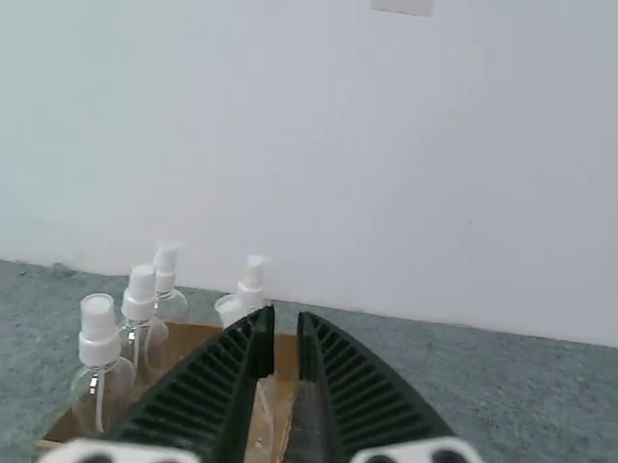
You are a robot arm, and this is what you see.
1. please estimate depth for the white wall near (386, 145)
20.2 inches
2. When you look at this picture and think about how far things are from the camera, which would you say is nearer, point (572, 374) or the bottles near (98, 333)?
The bottles near (98, 333)
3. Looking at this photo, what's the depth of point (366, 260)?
22.4 inches
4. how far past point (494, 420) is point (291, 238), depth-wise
6.2 inches
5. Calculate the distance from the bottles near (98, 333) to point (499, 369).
16.3 inches
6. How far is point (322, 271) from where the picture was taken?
23.0 inches
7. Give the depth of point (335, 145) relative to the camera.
20.6 inches
